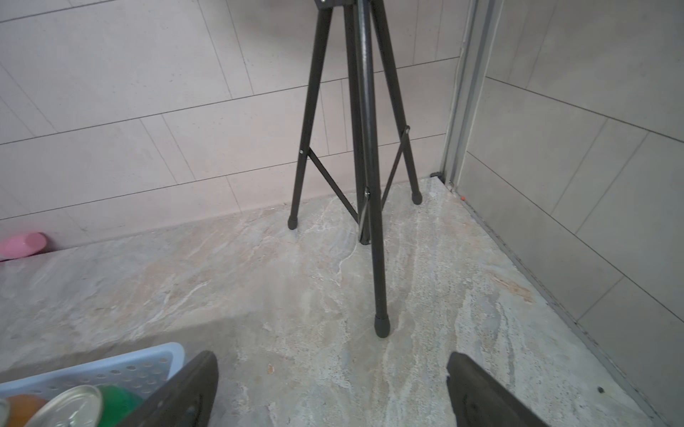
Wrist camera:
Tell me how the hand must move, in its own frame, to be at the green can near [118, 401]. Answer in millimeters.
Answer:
In gripper coordinates, the offset from the fingertips to the green can near [118, 401] is 157 millimeters to the left, 98 millimeters down and 40 millimeters forward.
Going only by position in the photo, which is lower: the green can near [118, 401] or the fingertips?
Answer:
In the photo, the green can near [118, 401] appears lower than the fingertips.
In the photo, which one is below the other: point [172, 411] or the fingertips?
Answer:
In the photo, point [172, 411] is below the fingertips.
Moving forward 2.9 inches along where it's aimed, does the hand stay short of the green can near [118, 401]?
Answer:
No
